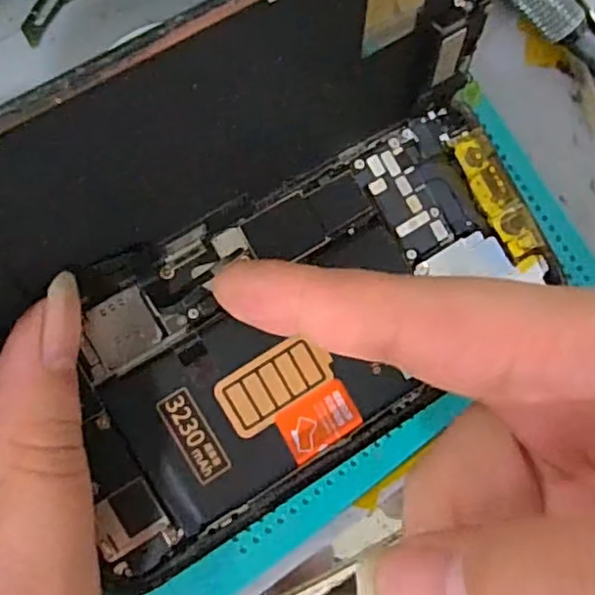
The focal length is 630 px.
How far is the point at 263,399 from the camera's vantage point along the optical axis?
0.539 ft

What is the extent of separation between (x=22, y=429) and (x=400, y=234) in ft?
0.349

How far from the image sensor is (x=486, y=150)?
0.179 m

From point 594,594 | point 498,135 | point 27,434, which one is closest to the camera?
point 594,594

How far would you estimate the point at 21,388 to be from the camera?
0.121m

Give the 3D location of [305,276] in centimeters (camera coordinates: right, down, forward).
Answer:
(0.1, -0.5, 13.8)

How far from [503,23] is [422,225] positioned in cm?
7.0

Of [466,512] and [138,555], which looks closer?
[466,512]

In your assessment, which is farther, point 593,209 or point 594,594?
point 593,209

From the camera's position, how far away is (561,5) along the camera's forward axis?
0.605 feet

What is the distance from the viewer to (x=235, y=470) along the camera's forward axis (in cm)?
16.3

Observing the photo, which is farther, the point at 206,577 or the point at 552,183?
the point at 552,183

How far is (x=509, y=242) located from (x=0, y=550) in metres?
0.145

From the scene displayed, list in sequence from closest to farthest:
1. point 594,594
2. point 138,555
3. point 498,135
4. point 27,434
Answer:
point 594,594 < point 27,434 < point 138,555 < point 498,135

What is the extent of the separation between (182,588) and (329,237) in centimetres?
9.9

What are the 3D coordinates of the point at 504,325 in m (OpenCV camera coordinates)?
(0.038, 0.004, 0.125)

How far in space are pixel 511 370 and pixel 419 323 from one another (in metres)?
0.018

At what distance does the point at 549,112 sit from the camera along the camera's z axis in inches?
7.78

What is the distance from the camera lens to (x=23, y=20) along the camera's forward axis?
154 millimetres

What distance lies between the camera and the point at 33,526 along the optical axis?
0.383ft

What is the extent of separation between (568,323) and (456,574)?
0.048 meters

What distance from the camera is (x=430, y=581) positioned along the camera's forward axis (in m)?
0.111

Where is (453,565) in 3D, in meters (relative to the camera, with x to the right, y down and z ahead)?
(0.024, 0.043, 0.110)
